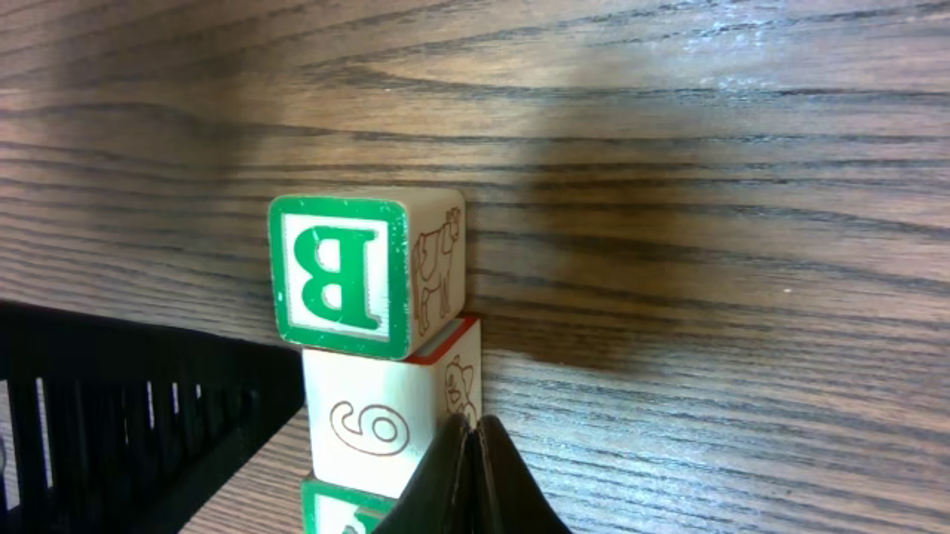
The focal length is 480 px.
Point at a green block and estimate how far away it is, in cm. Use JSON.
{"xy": [345, 511], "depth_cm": 10.1}
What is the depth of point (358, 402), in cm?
9.4
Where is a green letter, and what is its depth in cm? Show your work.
Location: (348, 276)
Edges: (334, 226), (337, 321)
Apparent size = √((337 − 334)² + (321 − 226)²) = 95 px
True size ≈ 1.8 cm
Distance from the camera = focal length × true size ÷ apparent size = 480 × 1.8 ÷ 95 = 9.1 cm
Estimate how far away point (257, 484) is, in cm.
15.3
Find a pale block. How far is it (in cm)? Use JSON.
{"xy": [367, 244], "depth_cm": 8.6}
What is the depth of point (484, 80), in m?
0.104
